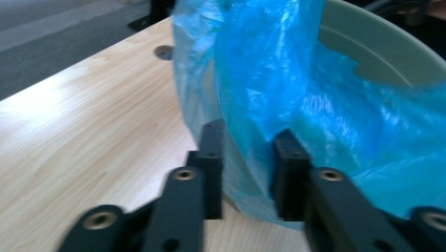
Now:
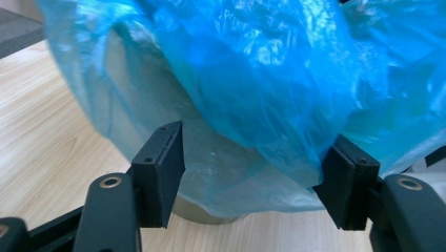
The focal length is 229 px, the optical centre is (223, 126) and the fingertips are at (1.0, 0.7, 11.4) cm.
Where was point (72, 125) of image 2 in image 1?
[154, 111]
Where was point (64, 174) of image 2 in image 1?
[148, 152]
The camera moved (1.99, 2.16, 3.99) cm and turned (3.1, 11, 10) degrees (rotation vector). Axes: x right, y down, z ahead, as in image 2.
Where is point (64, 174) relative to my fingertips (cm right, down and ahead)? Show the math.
Match in image 1: (148, 152)
Lens distortion: small
With the camera's turn undone = (148, 152) rotated by (-3.1, -11, -10) degrees = (102, 185)
Parallax in x = 102 - 64 = 38 px
Pixels from centre = 102 - 223 = -121 px
Depth = (focal length * move right - pixels from centre * move ahead) / parallax = (229 * 1.99 - (-121) * 3.99) / 38 = (455.71 - (-482.79)) / 38 = 938.5 / 38 = 24.7 cm
Right of the camera ~ -17.3 cm
Down from the camera ~ 5.3 cm
Offset = (right, down, depth) - fingertips = (-17.3, 5.3, 24.7) - (1.0, 0.7, 11.4) = (-18.3, 4.6, 13.3) cm
Would closing now pinch that exact spot? no
